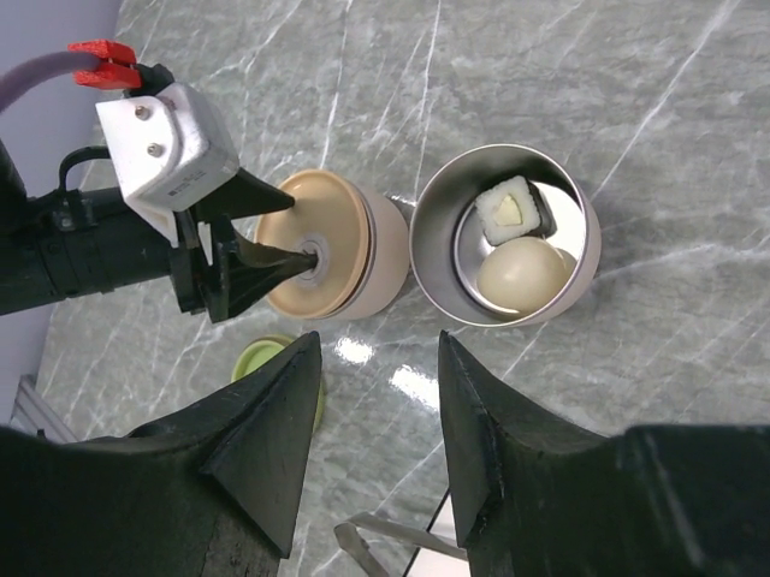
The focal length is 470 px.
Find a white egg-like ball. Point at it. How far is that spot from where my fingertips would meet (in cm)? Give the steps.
Where the fingertips would meet: pixel (376, 344), depth ≈ 14.9 cm
White egg-like ball: pixel (522, 273), depth ≈ 30.1 cm
Forward = object depth − fingertip depth = 30.1 − 14.9 = 15.2 cm
Right of the fingertips ≈ 8.7 cm
Down from the fingertips ≈ -2.6 cm
Distance = √(forward² + right² + down²) = √(15.2² + 8.7² + (-2.6)²) = 17.7 cm
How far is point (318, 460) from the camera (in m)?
0.438
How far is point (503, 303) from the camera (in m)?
0.314
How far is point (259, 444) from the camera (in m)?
0.086
